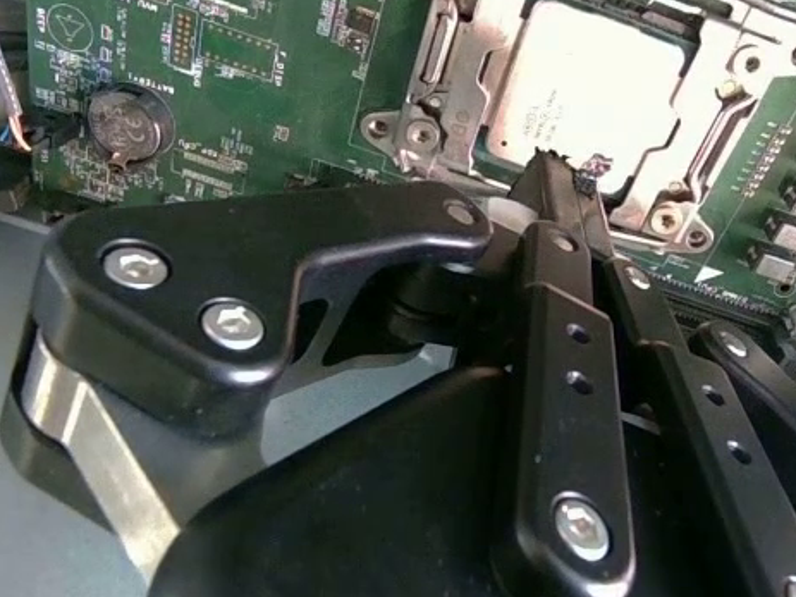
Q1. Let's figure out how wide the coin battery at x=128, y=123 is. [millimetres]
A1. 24 millimetres

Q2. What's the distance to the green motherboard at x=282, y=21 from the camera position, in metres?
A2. 0.171 metres

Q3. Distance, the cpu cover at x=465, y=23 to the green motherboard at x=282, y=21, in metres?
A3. 0.048 metres

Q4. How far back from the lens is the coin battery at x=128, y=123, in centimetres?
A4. 18.3 centimetres

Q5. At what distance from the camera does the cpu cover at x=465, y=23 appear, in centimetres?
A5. 16.2 centimetres

